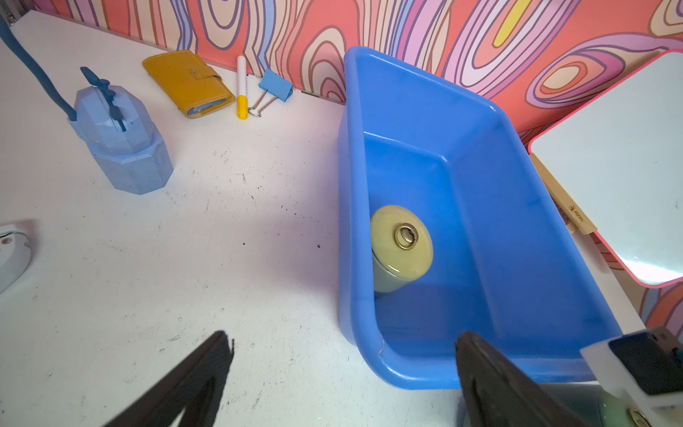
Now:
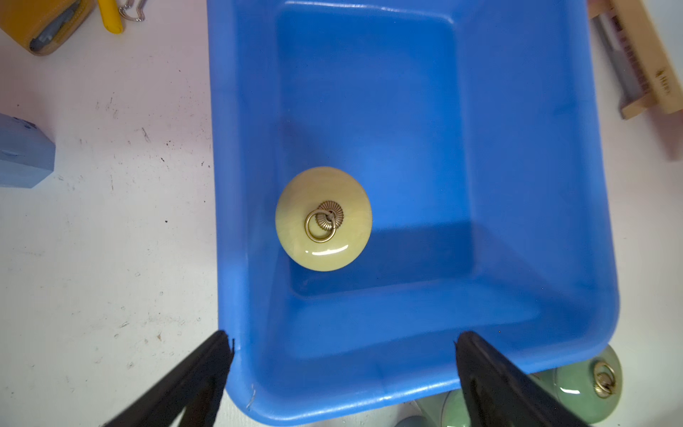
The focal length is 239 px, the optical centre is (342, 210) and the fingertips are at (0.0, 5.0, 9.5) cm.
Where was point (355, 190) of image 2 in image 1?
[421, 223]
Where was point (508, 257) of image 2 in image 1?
[516, 310]
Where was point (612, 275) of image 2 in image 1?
[605, 306]
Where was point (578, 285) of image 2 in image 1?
[585, 320]
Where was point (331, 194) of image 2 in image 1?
[409, 220]
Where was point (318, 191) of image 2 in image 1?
[400, 216]
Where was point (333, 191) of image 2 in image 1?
[409, 219]
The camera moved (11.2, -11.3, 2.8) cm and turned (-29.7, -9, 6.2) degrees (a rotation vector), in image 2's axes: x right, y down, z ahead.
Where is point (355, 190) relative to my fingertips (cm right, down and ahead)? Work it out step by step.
Match in image 1: (421, 223)
Lens distortion: small
Without the rotation = (421, 223) rotated by (29.7, 9, -6.2) degrees = (474, 73)
Disparity in x = 474 − 355 = 119 px
Pixels from centre = 474 − 342 = 132 px
Depth = (focal length × move right − pixels from centre × move ahead) ÷ disparity = (239 × 11.2 − 132 × 2.8) ÷ 119 = (2676.8 − 369.6) ÷ 119 = 2307.2 ÷ 119 = 19.4 cm
Right of the camera = (x − centre x) × depth ÷ focal length = (355 − 342) × 19.4 ÷ 239 = 1.1 cm
Down from the camera = (y − centre y) × depth ÷ focal length = (190 − 210) × 19.4 ÷ 239 = -1.6 cm
Offset = (right, down, depth) − fingertips = (1.1, -1.6, 19.4) − (0.0, 5.0, 9.5) = (1.1, -6.6, 9.9) cm
Would the fingertips close on that exact spot? no
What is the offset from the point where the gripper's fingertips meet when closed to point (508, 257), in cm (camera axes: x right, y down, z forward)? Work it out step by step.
Match in image 1: (516, 310)
Lens distortion: small
Without the rotation = (516, 310) rotated by (29.7, 9, -6.2) degrees = (572, 162)
Disparity in y = 162 − 257 = -95 px
Pixels from centre = 162 − 210 = -48 px
Depth = (focal length × move down − pixels from centre × move ahead) ÷ disparity = (239 × (-11.3) − (-48) × 2.8) ÷ (-95) = (-2700.7 − (-134.4)) ÷ (-95) = -2566.3 ÷ (-95) = 27.0 cm
Right of the camera ≈ 18.7 cm
Down from the camera ≈ 5.0 cm
Offset = (right, down, depth) − fingertips = (18.7, 5.0, 27.0) − (0.0, 5.0, 9.5) = (18.7, 0.0, 17.5) cm
Would the fingertips close on that exact spot? no
